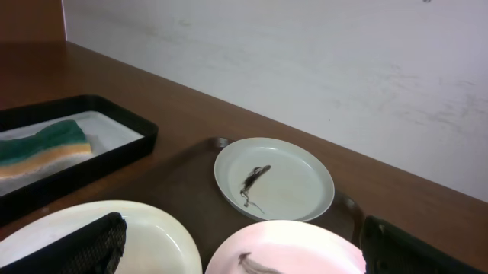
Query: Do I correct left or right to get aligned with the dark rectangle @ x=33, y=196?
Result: left
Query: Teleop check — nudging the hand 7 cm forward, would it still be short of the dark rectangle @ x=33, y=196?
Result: yes
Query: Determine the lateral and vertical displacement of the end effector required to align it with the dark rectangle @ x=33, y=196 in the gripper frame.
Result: 23.0 cm left and 10.1 cm down
